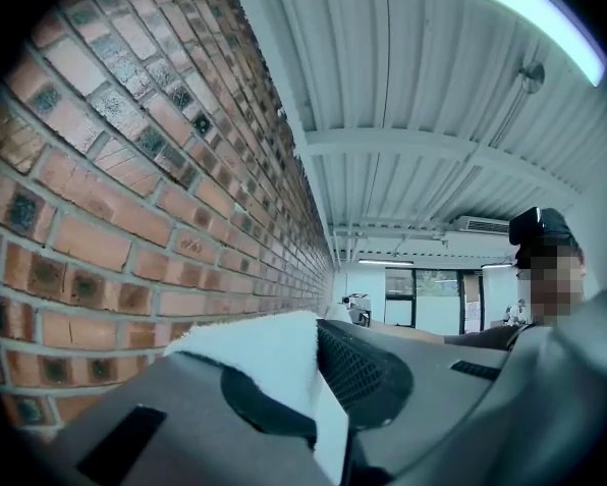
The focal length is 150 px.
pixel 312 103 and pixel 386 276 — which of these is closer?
pixel 312 103

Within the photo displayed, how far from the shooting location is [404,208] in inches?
75.46

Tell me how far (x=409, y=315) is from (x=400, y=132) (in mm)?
4350

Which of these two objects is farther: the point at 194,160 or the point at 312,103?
the point at 312,103

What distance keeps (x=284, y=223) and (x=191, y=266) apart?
1.635 ft

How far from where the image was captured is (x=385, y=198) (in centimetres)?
180.5

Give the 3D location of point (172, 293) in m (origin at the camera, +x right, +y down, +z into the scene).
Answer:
(-0.243, 0.093, 0.229)

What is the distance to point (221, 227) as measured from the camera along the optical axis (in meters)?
0.356

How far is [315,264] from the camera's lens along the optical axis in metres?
1.499

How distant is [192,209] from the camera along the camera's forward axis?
10.77 inches

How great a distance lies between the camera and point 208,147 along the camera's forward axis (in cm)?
28.5

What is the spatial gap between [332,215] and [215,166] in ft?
7.398

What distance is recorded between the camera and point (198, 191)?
28.1cm

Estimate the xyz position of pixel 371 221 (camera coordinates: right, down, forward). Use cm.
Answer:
(106.2, -34.1, 228.1)

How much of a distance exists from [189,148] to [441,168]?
6.395 feet

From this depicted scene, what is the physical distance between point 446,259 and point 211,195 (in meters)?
5.351

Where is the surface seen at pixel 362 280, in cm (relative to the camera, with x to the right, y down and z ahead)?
(154.9, 100.2, 384.7)

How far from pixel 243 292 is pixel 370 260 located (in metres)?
3.295

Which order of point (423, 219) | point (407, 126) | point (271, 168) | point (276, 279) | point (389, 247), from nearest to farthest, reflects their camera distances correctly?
point (271, 168) < point (276, 279) < point (407, 126) < point (423, 219) < point (389, 247)

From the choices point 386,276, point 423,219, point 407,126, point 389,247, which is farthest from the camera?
point 386,276

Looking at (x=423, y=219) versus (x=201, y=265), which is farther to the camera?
(x=423, y=219)

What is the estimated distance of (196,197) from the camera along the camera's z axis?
278mm

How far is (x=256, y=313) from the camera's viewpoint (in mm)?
507
